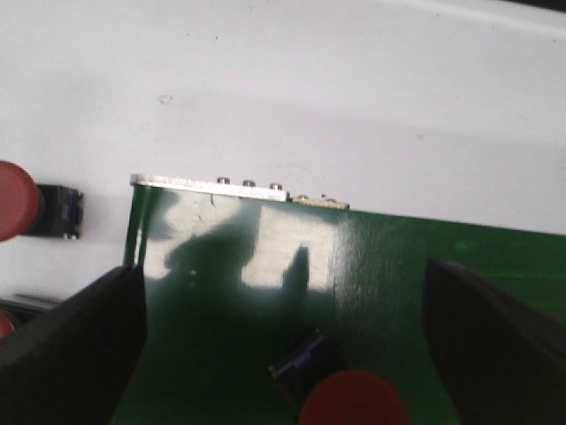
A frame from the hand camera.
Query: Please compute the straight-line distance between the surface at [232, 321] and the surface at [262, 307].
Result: 16 millimeters.
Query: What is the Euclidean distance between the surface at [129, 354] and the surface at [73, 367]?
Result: 24 millimeters.
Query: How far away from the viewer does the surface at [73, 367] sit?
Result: 76 millimeters.
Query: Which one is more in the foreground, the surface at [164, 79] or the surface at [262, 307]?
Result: The surface at [262, 307].
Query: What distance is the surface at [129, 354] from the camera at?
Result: 99 millimeters.
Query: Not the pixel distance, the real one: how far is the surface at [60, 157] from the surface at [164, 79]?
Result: 84 millimeters.
